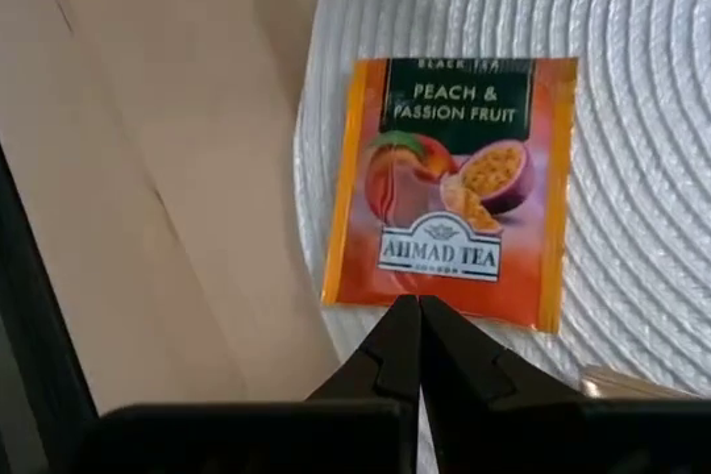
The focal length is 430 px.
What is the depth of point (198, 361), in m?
0.128
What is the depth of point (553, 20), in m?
0.123
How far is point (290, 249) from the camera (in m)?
0.128
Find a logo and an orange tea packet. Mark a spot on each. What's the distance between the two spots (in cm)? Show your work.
Logo: pixel (435, 248), depth: about 11.5 cm
Orange tea packet: pixel (449, 206), depth: about 11.6 cm
Offset across the image: about 1.2 cm
Depth offset = 11.6 - 11.5 = 0.1 cm
Distance = sqrt(offset across the image^2 + depth offset^2) = sqrt(1.2^2 + 0.1^2) = 1.2 cm
